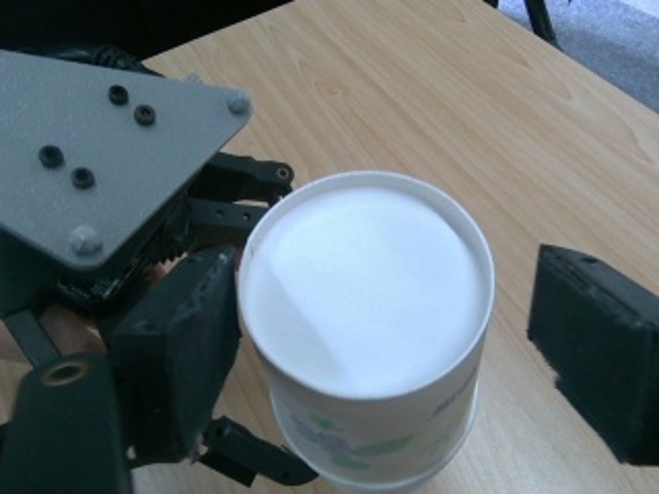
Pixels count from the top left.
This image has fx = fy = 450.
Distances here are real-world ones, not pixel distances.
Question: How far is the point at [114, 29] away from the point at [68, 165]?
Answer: 49.2 in

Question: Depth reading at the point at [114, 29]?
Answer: 44.4 in

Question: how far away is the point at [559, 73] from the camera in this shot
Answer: 15.3 in

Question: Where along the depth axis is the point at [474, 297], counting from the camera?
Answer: 3.9 in

